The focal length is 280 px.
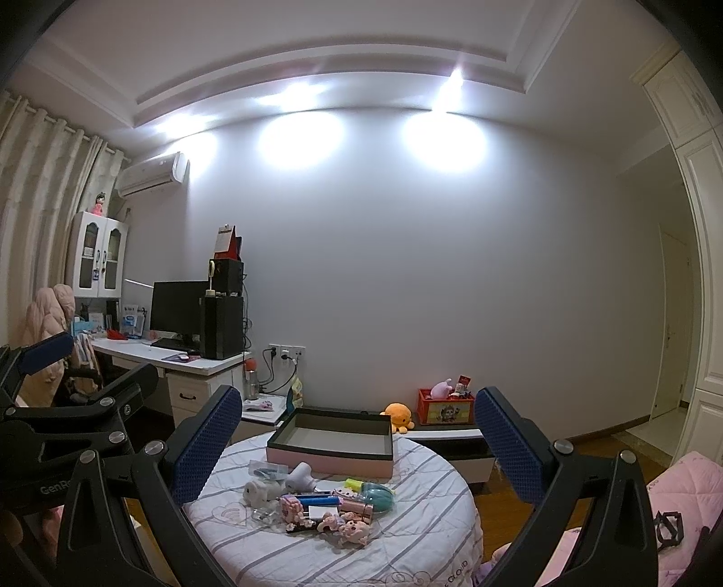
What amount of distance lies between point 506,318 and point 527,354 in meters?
0.304

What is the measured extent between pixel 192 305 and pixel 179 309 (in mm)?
121

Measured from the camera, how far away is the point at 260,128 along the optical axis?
5.810 feet

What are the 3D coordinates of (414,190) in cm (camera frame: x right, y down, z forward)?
(37.9, -78.0, 167.8)

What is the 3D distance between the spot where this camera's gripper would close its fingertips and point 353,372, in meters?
1.609

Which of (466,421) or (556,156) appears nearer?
(466,421)

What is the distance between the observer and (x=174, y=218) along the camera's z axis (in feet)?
5.967

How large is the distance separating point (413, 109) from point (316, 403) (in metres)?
2.228

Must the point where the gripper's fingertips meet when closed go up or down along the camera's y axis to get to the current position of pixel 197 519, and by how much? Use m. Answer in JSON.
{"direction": "down", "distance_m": 0.307}

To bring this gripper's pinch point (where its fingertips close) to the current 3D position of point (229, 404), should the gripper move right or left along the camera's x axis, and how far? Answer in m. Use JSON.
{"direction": "left", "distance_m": 0.056}

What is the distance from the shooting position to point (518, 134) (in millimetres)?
1614

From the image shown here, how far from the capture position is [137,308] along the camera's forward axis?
1.832 metres

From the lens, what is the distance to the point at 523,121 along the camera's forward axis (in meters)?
1.541

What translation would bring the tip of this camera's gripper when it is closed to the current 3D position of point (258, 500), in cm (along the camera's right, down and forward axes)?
(-16.9, 29.2, 24.7)

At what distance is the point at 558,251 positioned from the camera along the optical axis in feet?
5.259

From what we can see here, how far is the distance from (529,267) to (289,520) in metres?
1.923

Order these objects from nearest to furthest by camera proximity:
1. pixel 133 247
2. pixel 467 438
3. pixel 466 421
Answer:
pixel 467 438 → pixel 466 421 → pixel 133 247

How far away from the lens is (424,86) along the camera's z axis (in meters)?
1.406

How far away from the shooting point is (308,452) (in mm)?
528

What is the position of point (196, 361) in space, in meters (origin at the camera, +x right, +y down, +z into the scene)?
(-0.865, 0.282, 1.318)

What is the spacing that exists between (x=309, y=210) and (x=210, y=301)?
33.35 inches

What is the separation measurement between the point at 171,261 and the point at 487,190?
2393 millimetres

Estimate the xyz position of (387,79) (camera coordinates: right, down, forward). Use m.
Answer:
(0.210, -1.535, 1.381)

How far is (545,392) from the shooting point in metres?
1.603

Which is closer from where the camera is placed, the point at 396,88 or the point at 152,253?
the point at 396,88

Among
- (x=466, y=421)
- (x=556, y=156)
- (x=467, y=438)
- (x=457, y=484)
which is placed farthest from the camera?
(x=556, y=156)

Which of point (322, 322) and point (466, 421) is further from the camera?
point (322, 322)
